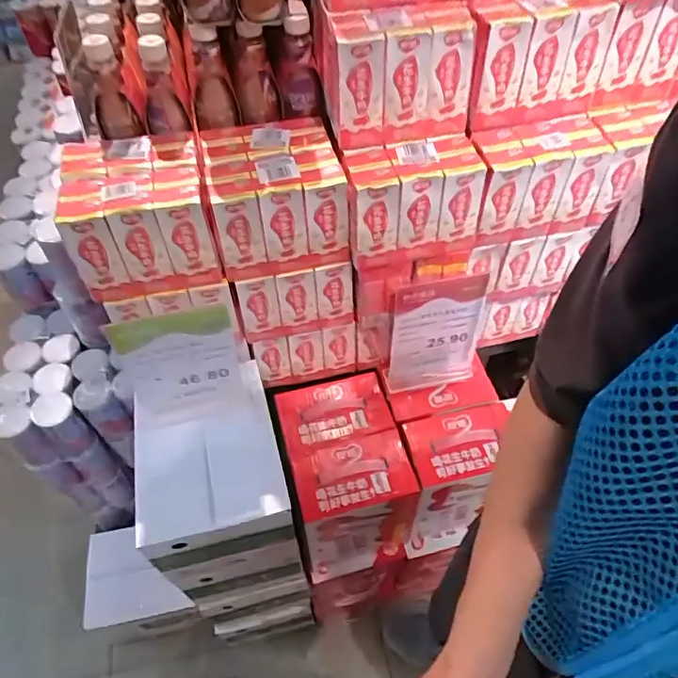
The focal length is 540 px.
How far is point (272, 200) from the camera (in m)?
0.657
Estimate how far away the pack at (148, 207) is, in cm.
69.5
